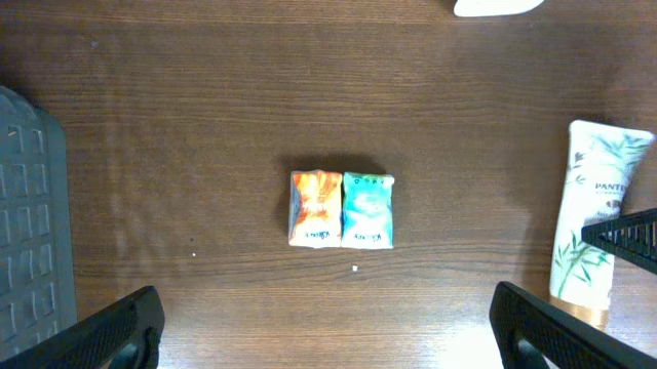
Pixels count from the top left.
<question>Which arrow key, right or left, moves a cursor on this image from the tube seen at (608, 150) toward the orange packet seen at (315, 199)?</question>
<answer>left</answer>
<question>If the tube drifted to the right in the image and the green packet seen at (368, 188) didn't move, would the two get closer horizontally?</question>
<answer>no</answer>
